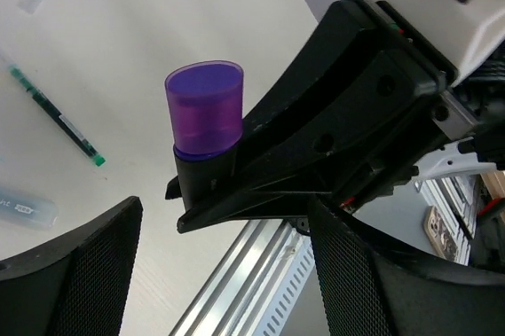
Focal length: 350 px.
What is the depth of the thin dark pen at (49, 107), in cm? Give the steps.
Physical span ≈ 11.8 cm
Opposite edges: (9, 65), (101, 163)
Span in the image = √((101 − 9)² + (163 − 65)²) = 134 px
Depth = focal length × physical span / span in the image = 350 × 11.8 / 134 = 30.8 cm
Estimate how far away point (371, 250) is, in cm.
8.7
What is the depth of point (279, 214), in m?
0.193
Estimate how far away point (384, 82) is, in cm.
13.1
